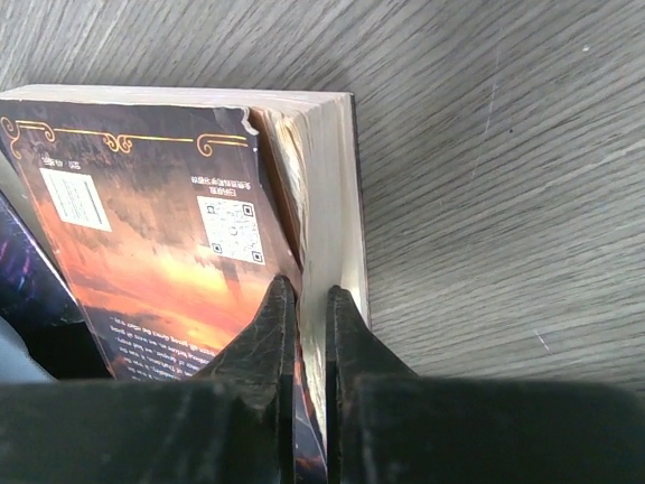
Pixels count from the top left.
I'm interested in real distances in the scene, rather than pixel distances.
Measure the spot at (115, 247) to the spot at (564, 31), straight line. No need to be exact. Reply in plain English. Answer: The real-world distance between the spot at (115, 247) and the spot at (564, 31) is approximately 15 cm.
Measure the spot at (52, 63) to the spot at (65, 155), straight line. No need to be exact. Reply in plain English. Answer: The real-world distance between the spot at (52, 63) and the spot at (65, 155) is approximately 4 cm.
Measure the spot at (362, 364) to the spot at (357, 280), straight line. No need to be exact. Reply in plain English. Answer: The real-world distance between the spot at (362, 364) and the spot at (357, 280) is approximately 7 cm.
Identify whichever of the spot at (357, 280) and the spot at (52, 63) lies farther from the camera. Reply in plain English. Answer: In this photo, of the spot at (357, 280) and the spot at (52, 63), the more distant one is the spot at (52, 63).
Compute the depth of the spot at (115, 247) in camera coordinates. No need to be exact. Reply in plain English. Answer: The estimated depth of the spot at (115, 247) from the camera is 18 cm.
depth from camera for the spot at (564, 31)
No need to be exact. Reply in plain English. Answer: The scene depth at the spot at (564, 31) is 10 cm.
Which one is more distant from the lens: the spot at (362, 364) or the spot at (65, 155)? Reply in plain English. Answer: Between the spot at (362, 364) and the spot at (65, 155), the greater distance from the camera belongs to the spot at (65, 155).
